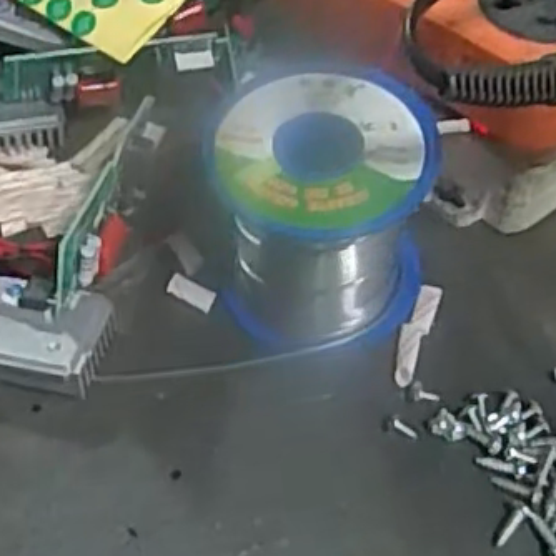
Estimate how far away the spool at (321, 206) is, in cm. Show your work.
Opposite edges: (321, 66), (321, 343)
True size ≈ 8.5 cm
Size in the image = 343 - 66 = 277 px
Focal length ≈ 930 px
Depth = focal length · true size / size in the image = 930 · 8.5 / 277 = 28.5 cm
